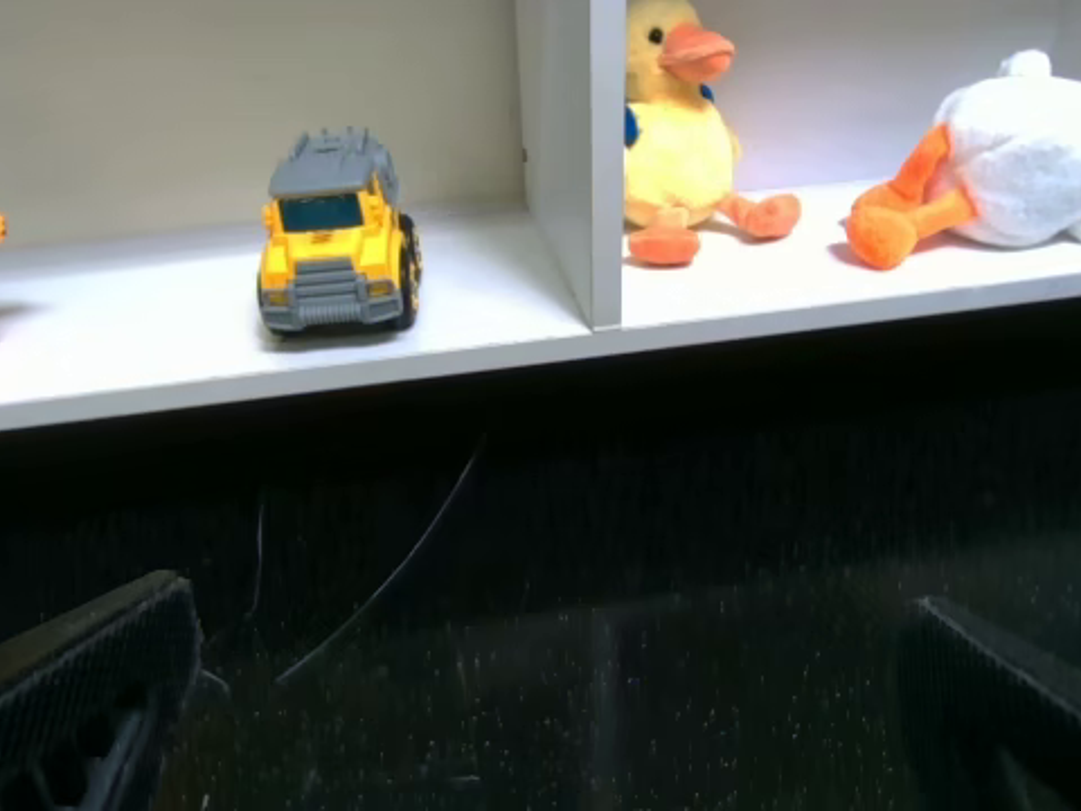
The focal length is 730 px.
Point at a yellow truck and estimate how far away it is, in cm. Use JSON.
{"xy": [338, 273], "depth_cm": 29.0}
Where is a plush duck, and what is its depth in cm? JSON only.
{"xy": [1046, 147], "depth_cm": 31.0}
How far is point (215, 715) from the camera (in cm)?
26.7
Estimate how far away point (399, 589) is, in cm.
31.4
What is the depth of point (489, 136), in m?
0.44
